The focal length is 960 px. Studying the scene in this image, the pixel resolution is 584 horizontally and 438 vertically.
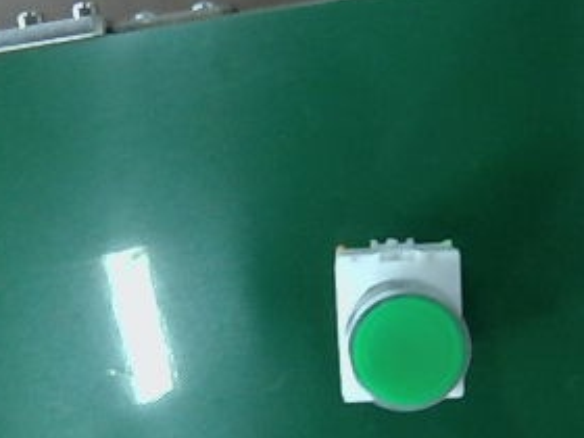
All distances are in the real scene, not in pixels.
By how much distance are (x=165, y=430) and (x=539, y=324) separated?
0.355 ft

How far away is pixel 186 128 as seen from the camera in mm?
262

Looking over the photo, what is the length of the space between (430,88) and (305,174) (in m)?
0.040

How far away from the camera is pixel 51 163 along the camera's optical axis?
0.264 meters

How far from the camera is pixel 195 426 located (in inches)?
10.57

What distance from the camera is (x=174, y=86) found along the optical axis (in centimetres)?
26.1

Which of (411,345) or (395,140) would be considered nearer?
(411,345)

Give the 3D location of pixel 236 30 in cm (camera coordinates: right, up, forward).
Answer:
(-1.4, 4.9, 25.9)

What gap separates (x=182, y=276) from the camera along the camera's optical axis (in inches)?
10.45

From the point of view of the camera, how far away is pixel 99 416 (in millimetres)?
270

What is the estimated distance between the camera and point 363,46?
0.258 meters

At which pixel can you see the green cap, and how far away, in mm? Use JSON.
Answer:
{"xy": [405, 353], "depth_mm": 214}

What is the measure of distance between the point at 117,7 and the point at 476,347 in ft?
0.540

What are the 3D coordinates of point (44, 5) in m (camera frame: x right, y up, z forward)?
(-0.081, 0.070, 0.331)

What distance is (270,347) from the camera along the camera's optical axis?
0.872 feet

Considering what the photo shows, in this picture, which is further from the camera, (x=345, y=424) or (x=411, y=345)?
(x=345, y=424)

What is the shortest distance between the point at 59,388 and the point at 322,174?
9.4 cm
